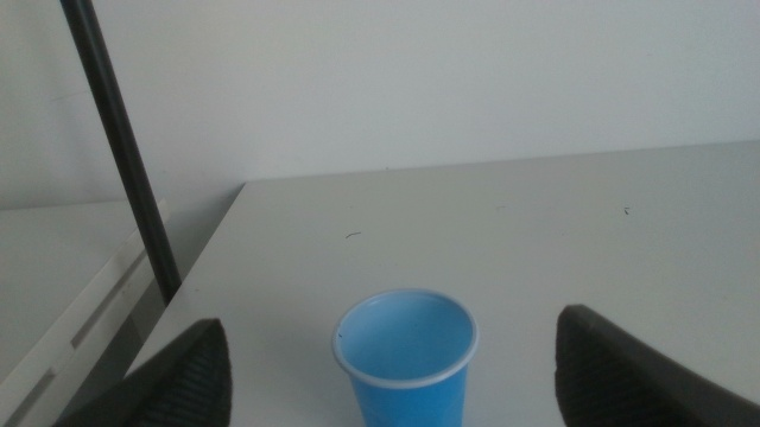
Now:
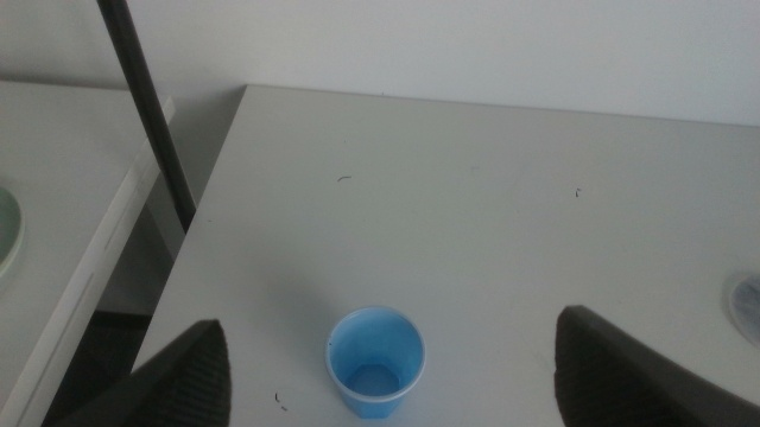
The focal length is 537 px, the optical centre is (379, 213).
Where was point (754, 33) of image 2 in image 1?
[754, 34]
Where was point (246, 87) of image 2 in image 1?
[244, 184]
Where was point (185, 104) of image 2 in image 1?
[182, 216]
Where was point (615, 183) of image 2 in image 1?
[662, 201]
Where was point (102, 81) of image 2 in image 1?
[97, 202]
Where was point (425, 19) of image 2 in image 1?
[417, 76]
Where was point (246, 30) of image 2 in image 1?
[240, 118]
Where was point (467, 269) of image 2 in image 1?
[512, 293]
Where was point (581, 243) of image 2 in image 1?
[644, 253]
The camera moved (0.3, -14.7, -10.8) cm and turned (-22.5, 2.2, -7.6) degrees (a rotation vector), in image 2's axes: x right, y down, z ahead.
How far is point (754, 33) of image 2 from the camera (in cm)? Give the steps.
In image 1: (754, 34)
Lens distortion: small
Corrected for the turn = (754, 34) rotated by (22.5, -2.2, 7.6) degrees = (842, -173)
Shift in y = -173 - 33 = -206 px
Pixels from centre = -173 - 213 = -386 px
Depth = (focal length · move down - pixels from centre · move ahead) / shift = (537 · (-14.7) - (-386) · (-10.8)) / (-206) = (-7893.9 - 4168.8) / (-206) = -12062.7 / (-206) = 58.6 cm
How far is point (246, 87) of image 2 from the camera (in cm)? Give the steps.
In image 1: (244, 184)
Lens distortion: small
Corrected for the turn = (244, 184) rotated by (22.5, -2.2, 7.6) degrees = (226, -68)
Shift in y = -68 - 87 = -155 px
Pixels from centre = -68 - 213 = -281 px
Depth = (focal length · move down - pixels from centre · move ahead) / shift = (537 · (-14.7) - (-281) · (-10.8)) / (-155) = (-7893.9 - 3034.8) / (-155) = -10928.7 / (-155) = 70.5 cm
